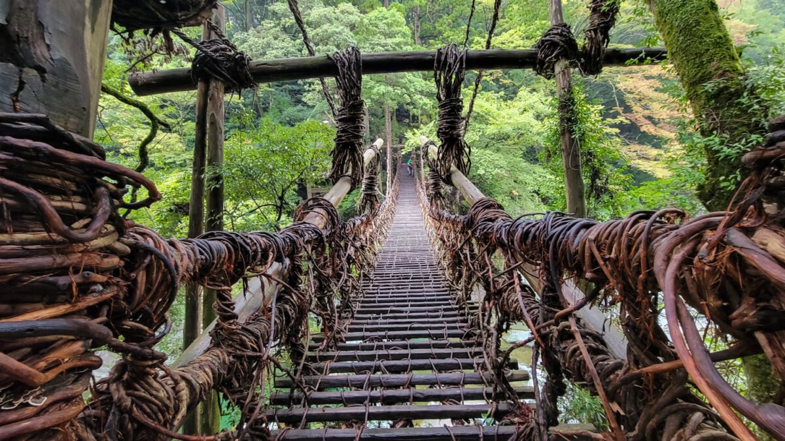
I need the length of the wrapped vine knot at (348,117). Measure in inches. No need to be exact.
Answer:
It's about 40 in long.
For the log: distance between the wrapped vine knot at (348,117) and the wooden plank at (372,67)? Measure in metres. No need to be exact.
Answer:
My estimate is 0.42 m.
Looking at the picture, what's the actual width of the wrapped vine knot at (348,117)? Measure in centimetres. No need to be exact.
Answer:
It's about 21 cm across.
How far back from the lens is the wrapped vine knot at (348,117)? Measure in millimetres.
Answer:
Looks like 2947 mm.
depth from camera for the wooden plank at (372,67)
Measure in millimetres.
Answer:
The camera is 3007 mm from the wooden plank at (372,67).
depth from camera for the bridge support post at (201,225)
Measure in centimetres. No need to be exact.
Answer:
Close to 310 cm.
